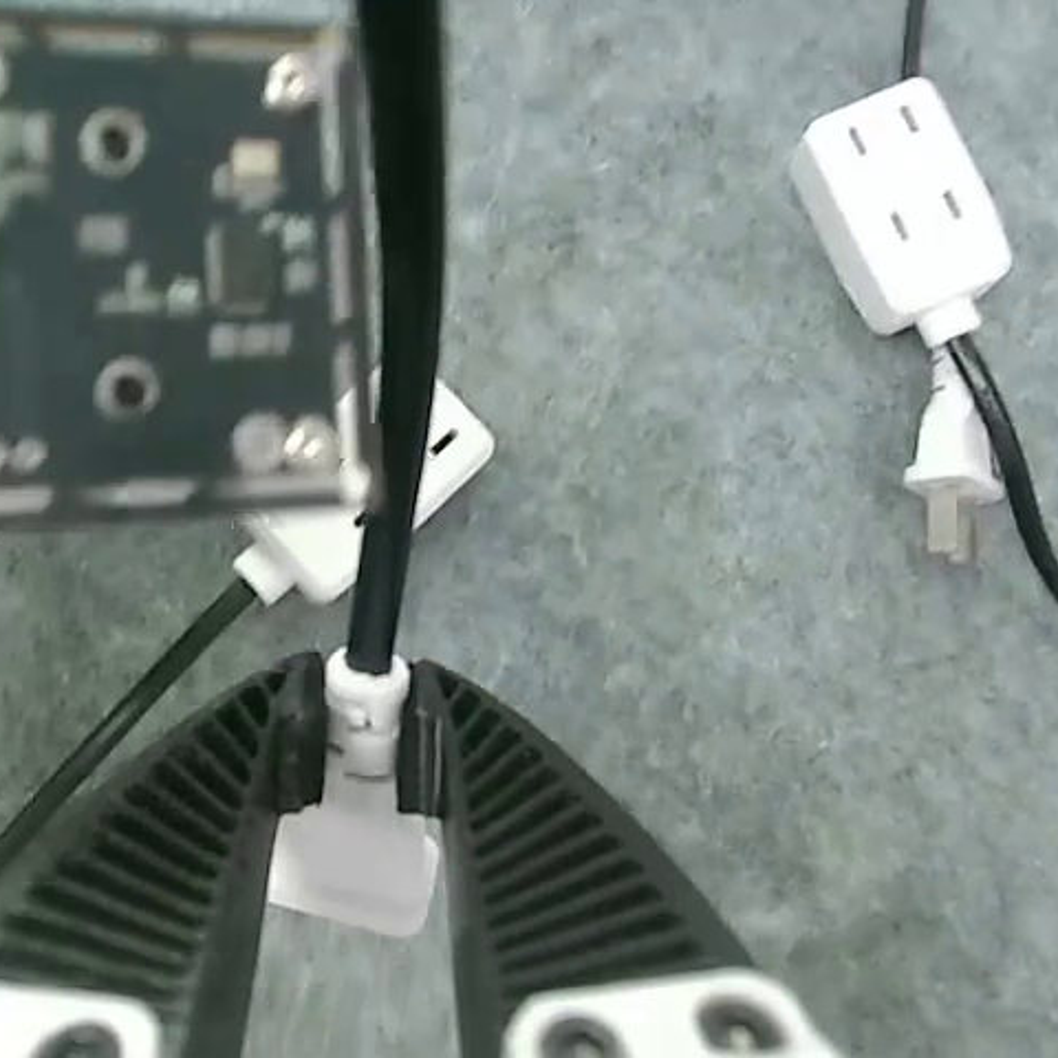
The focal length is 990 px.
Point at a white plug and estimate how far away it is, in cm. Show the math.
Pixel: (898, 199)
Endpoints: (849, 106), (963, 332)
Apparent size = √((963 - 849)² + (332 - 106)²) = 253 px
Physical size ≈ 5.7 cm
Depth = focal length × physical size / apparent size = 990 × 5.7 / 253 = 22.3 cm
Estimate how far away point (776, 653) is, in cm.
22.6
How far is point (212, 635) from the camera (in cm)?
21.2
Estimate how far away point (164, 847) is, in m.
0.09
